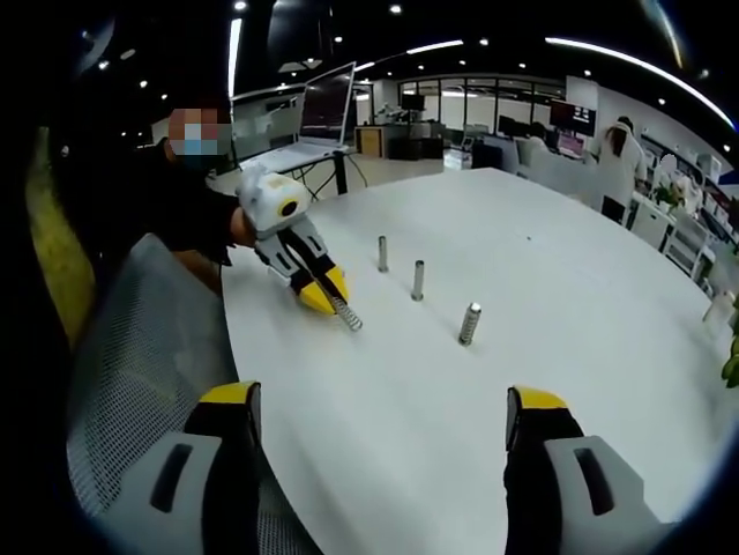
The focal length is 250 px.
How far does the spot at (228, 313) lie from the point of view of this shot? Measure in metres. Roughly is fine.
0.32
Work out whether the spot at (455, 300) or the spot at (544, 376) is the more distant one.
spot at (455, 300)
What is the Euclidean distance between the spot at (380, 119) and the spot at (358, 150)? Measure in metres. Roughly is fine.
0.95
What's the camera depth reading for the spot at (352, 134)? Measure in metres. Roughly is fine.
4.78
Determine whether the spot at (437, 327) or the spot at (380, 119) is closer to the camera.
spot at (437, 327)
Depth estimate for the spot at (358, 150), please. Measure in metres. Roughly is fine.
4.87
Taking depth into account, what's the distance between the spot at (228, 313) and the spot at (352, 134)? Measure in metres. Roughly is fine.
5.60
